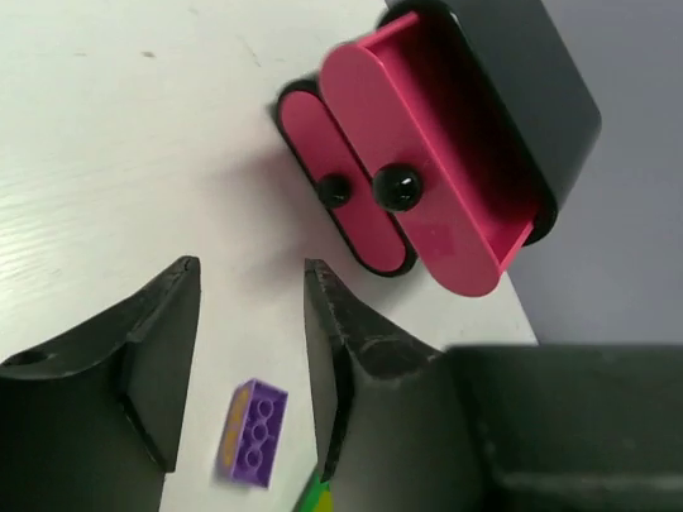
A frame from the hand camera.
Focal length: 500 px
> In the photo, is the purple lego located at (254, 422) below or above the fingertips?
below
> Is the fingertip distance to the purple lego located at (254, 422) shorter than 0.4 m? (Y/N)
Y
